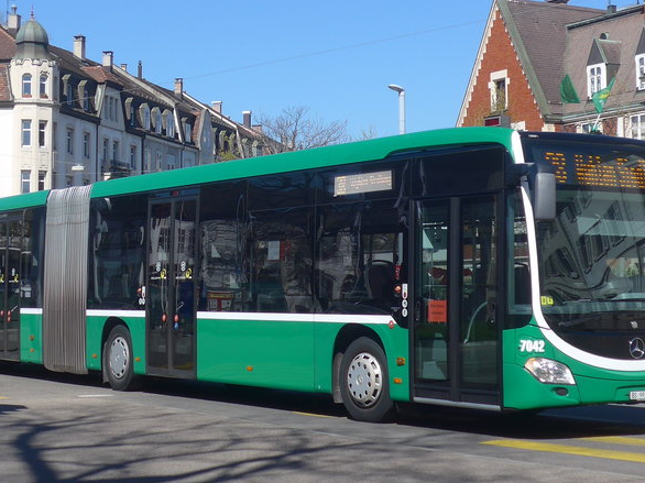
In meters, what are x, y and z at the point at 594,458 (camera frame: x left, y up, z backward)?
(-2.36, -1.88, -11.83)

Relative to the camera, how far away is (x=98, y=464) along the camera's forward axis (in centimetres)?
1112

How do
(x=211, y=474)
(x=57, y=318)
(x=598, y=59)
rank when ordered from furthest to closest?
1. (x=598, y=59)
2. (x=57, y=318)
3. (x=211, y=474)

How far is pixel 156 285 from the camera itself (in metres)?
19.3

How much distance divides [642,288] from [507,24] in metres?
59.2

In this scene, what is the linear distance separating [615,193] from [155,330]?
26.3ft

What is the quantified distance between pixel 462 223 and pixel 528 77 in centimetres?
5664

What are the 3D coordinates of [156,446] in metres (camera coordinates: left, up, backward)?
(1.51, -1.87, -12.38)

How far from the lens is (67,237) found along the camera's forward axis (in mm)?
21878

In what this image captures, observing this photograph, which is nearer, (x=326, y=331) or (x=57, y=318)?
(x=326, y=331)

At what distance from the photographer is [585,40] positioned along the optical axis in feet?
233

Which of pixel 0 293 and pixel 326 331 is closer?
pixel 326 331

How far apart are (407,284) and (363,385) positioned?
56.2 inches

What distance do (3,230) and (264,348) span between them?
352 inches

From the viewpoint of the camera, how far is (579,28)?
7223 centimetres

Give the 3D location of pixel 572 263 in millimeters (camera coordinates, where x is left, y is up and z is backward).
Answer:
(-2433, -212, -13171)

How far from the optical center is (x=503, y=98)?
7027cm

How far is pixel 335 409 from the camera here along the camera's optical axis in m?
17.2

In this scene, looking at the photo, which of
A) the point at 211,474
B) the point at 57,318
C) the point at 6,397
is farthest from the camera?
the point at 57,318

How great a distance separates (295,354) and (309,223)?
1.58m

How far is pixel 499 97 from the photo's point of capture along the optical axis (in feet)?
232

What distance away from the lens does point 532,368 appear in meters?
12.9
